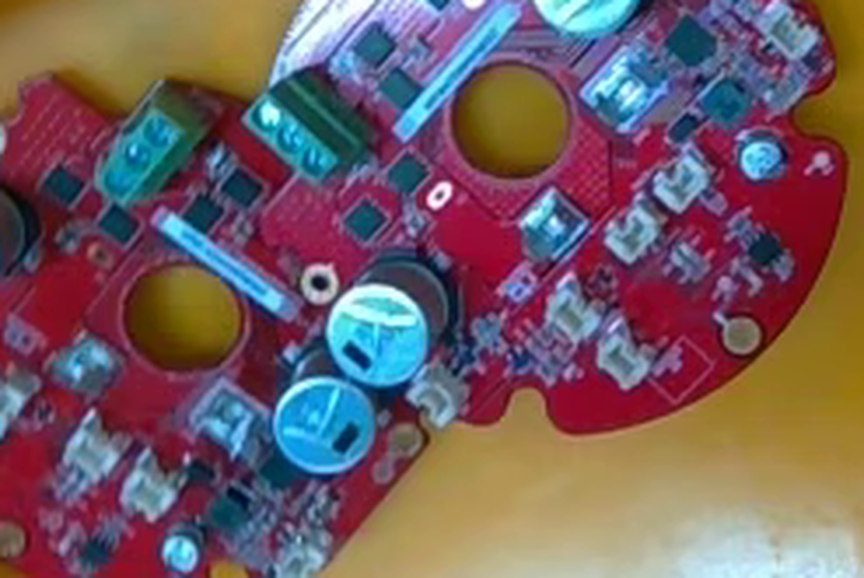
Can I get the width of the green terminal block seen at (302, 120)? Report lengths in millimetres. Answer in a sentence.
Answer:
A gripper closing on the green terminal block seen at (302, 120) needs an opening of about 16 mm.
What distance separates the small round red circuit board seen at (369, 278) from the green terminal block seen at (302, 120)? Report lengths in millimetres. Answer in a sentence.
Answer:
distance from the small round red circuit board seen at (369, 278) to the green terminal block seen at (302, 120) is roughly 28 mm
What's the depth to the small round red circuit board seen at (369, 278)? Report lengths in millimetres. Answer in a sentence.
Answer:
The range from the camera to the small round red circuit board seen at (369, 278) is 218 mm.
